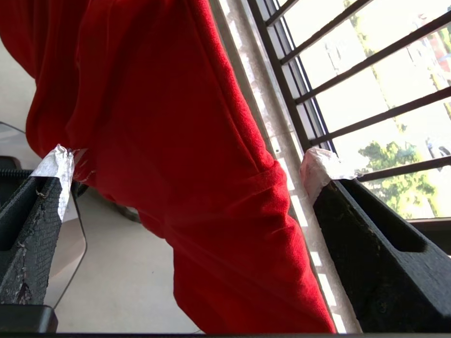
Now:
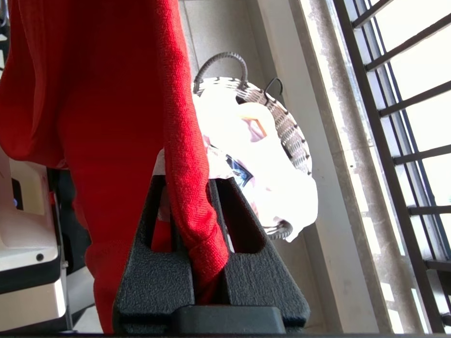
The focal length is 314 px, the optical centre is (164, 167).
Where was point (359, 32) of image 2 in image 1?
[272, 30]
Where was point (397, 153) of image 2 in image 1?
[312, 136]
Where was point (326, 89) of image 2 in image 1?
[249, 82]
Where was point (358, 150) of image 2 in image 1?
[281, 135]
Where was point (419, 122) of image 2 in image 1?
[327, 107]
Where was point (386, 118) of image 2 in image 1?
[301, 105]
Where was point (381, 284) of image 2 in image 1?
[310, 253]
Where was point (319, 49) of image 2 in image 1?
[240, 46]
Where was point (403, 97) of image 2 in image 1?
[312, 86]
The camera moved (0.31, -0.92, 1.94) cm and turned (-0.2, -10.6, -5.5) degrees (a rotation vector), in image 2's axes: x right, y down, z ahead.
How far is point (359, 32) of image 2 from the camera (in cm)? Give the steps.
Same point in image 1: (272, 30)
Lens distortion: small
Corrected for the turn = (272, 30) rotated by (0.2, 10.6, 5.5) degrees = (357, 31)
Shift in x = 357 - 359 = -2 px, too small to triangulate
Depth by eye ≈ 85.3 cm
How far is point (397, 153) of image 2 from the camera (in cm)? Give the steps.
Same point in image 1: (312, 136)
Lens distortion: small
Corrected for the turn = (312, 136) rotated by (0.2, 10.6, 5.5) degrees = (394, 150)
Shift in x = 394 - 397 = -3 px, too small to triangulate
Depth by eye ≈ 79.9 cm
